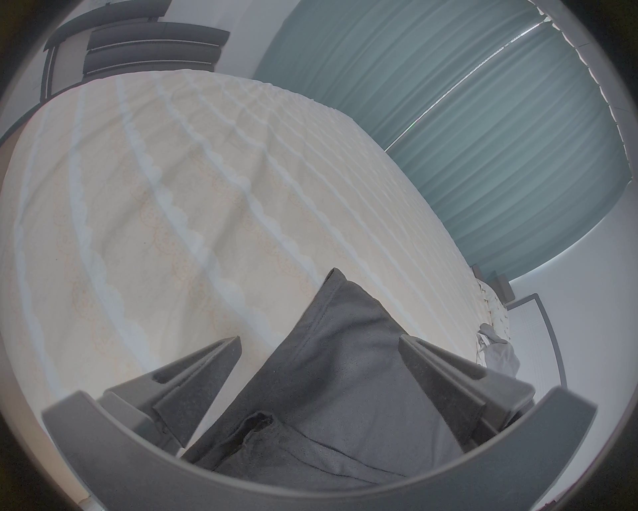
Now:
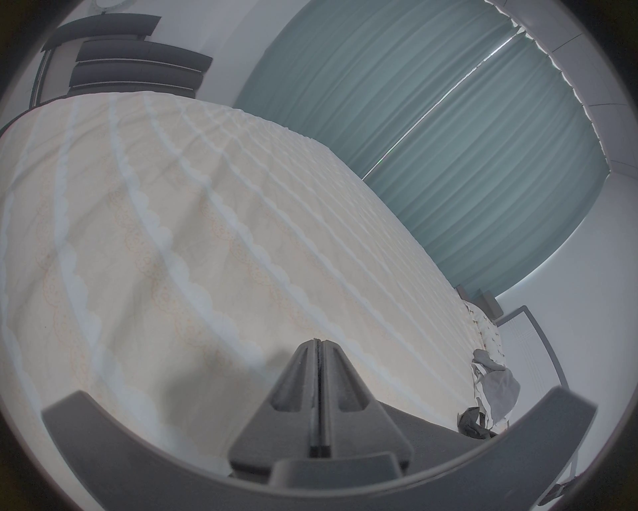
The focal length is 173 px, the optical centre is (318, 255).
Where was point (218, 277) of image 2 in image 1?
[284, 214]
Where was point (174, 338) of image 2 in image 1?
[259, 249]
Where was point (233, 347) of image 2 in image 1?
[298, 260]
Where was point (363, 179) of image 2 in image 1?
[386, 151]
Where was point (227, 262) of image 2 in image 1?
[289, 205]
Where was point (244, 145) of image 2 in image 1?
[281, 118]
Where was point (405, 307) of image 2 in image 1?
[419, 265]
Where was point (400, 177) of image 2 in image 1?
[422, 151]
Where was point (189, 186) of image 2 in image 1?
[251, 150]
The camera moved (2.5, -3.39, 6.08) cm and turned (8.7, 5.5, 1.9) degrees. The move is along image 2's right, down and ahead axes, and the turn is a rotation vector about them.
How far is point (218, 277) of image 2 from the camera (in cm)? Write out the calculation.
In image 1: (284, 214)
Lens distortion: too large to triangulate
Depth by eye ≈ 13.0 cm
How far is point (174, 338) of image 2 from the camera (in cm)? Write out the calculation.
In image 1: (259, 249)
Lens distortion: too large to triangulate
Depth by eye ≈ 8.4 cm
